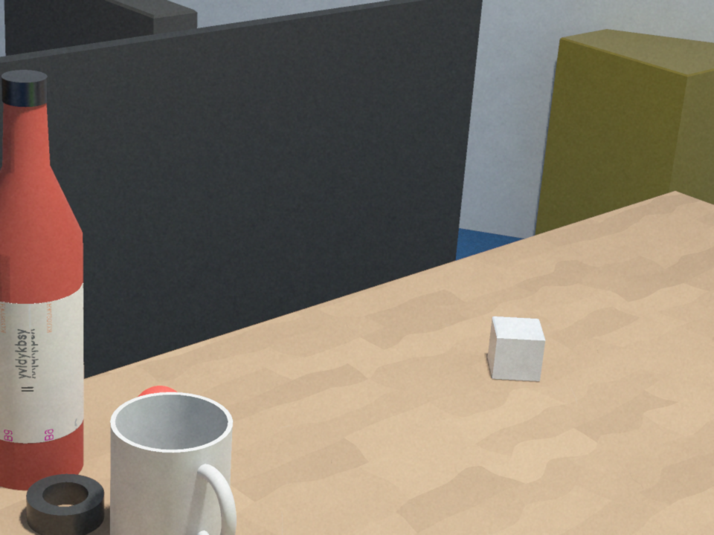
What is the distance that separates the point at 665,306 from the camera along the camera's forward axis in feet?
4.761

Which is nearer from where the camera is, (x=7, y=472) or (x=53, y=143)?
(x=7, y=472)

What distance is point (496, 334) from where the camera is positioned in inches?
50.01

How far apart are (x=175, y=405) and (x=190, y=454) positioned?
0.077 meters

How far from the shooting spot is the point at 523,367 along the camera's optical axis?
1.275m

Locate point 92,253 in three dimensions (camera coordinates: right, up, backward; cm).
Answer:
(-29.6, 1.5, -163.8)

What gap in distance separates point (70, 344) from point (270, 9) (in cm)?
308.7

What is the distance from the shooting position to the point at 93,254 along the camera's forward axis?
1.639 metres

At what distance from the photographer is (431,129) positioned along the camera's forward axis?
196.2 centimetres

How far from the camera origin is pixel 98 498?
103.0 cm

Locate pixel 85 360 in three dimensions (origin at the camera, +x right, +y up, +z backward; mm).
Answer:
(-312, -107, -1683)

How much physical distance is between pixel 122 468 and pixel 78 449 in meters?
0.124

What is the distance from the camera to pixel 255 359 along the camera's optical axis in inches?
50.57

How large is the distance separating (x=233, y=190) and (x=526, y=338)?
1.935 feet

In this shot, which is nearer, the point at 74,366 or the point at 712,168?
the point at 74,366

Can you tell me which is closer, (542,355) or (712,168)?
(542,355)

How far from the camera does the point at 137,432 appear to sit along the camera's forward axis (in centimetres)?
102.4
